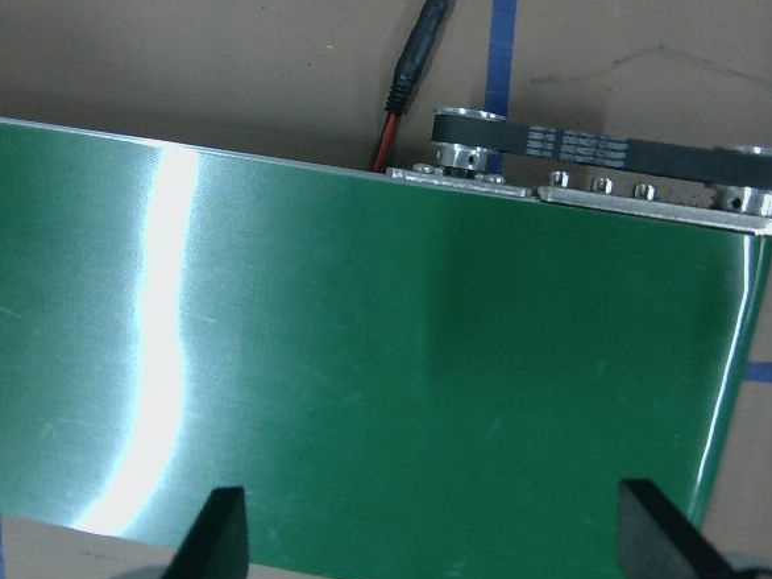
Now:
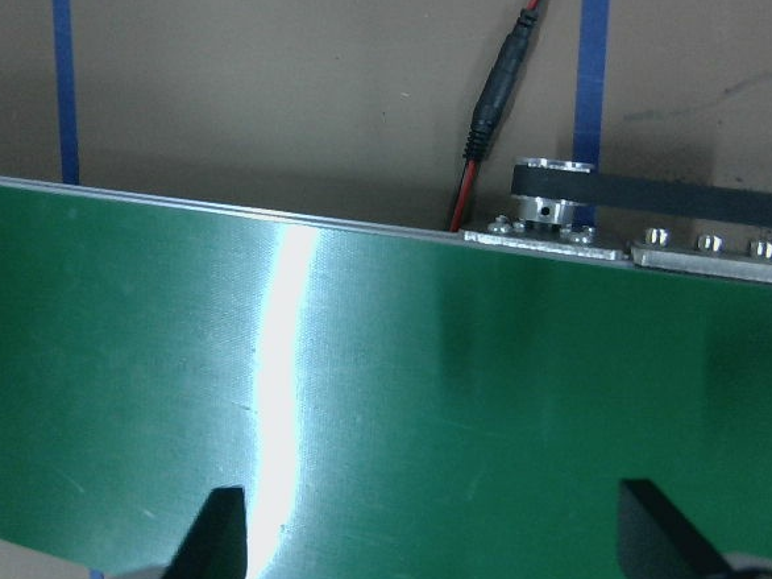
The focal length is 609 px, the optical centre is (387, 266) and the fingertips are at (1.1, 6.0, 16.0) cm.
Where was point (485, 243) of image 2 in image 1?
[411, 180]
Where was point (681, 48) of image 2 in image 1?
[579, 21]
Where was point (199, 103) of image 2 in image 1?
[115, 43]
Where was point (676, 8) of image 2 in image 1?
out of view
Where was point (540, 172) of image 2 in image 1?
[459, 119]
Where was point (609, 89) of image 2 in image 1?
[517, 54]
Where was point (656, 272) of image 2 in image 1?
[560, 207]
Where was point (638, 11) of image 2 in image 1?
out of view
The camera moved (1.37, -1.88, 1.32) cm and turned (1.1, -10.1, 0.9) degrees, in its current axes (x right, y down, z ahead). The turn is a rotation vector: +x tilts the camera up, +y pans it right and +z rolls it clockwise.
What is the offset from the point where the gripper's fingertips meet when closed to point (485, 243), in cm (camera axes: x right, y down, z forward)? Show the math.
Same point in image 1: (411, 180)
Lens distortion: small
Corrected for the turn = (411, 180) rotated by (-1.1, 10.1, -0.9) degrees = (519, 189)
Shift in y = 189 − 243 = -54 px
Pixels from centre = 189 − 266 = -77 px
Depth = (focal length × move down − pixels from centre × move ahead) ÷ shift = (609 × (-1.88) − (-77) × 1.32) ÷ (-54) = (-1144.92 − (-101.64)) ÷ (-54) = -1043.28 ÷ (-54) = 19.3 cm
Right of the camera = (x − centre x) × depth ÷ focal length = (485 − 387) × 19.3 ÷ 609 = 3.1 cm
Down from the camera = (y − centre y) × depth ÷ focal length = (243 − 266) × 19.3 ÷ 609 = -0.7 cm
From the fingertips = (right, down, depth) − fingertips = (3.1, -0.7, 19.3) − (1.1, 6.0, 16.0) = (2.0, -6.7, 3.3) cm
Is that point where the fingertips would close? no
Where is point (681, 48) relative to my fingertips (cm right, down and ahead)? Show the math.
Same point in image 1: (579, 21)
Lens distortion: small
Corrected for the turn = (579, 21) rotated by (-1.1, 10.1, -0.9) degrees = (699, 13)
Shift in y = 13 − 48 = -35 px
Pixels from centre = 13 − 266 = -253 px
Depth = (focal length × move down − pixels from centre × move ahead) ÷ shift = (609 × (-1.88) − (-253) × 1.32) ÷ (-35) = (-1144.92 − (-333.96)) ÷ (-35) = -810.96 ÷ (-35) = 23.2 cm
Right of the camera = (x − centre x) × depth ÷ focal length = (681 − 387) × 23.2 ÷ 609 = 11.2 cm
Down from the camera = (y − centre y) × depth ÷ focal length = (48 − 266) × 23.2 ÷ 609 = -8.3 cm
From the fingertips = (right, down, depth) − fingertips = (11.2, -8.3, 23.2) − (1.1, 6.0, 16.0) = (10.1, -14.3, 7.2) cm
Is that point where the fingertips would close? no
